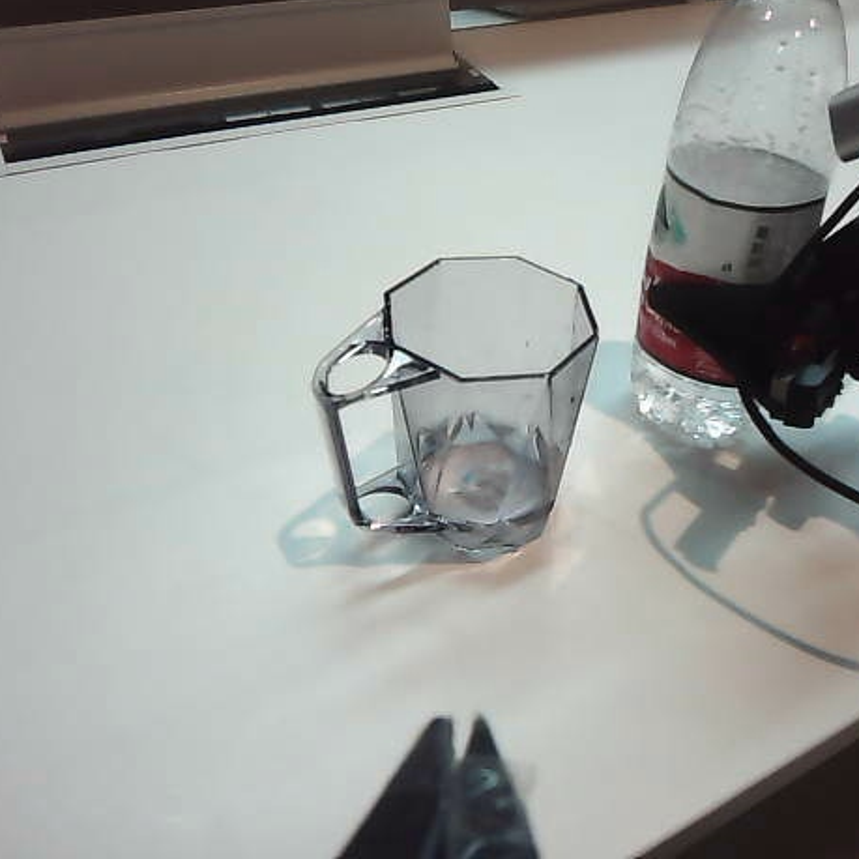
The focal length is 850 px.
To face the bottle at 753,158 head-on, the hand should translate 8.5 centimeters right and 0.9 centimeters up.
The bottle at 753,158 lies ahead of the gripper tips, along the gripper axis, by 25.6 centimeters.
